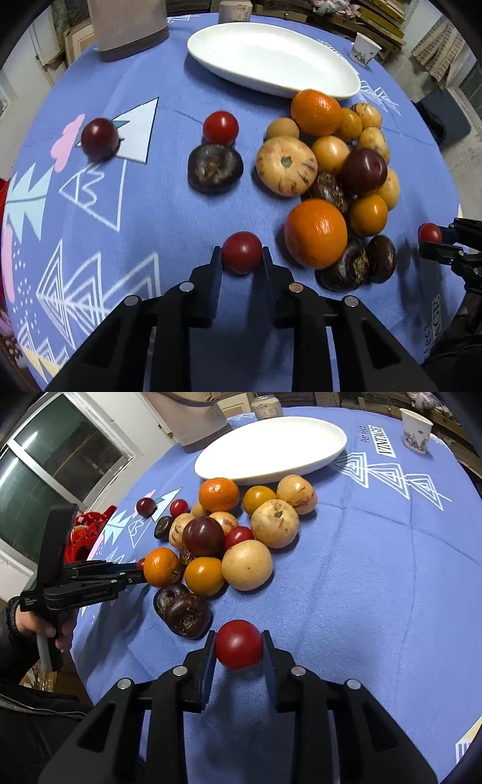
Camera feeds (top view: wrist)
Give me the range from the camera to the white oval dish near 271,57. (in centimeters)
22.2 cm, roughly.

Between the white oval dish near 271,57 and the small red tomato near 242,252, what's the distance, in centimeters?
About 28.8 cm, straight-line.

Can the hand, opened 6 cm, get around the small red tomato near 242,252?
Yes.

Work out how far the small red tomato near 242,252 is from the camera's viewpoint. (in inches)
Around 4.4 in.

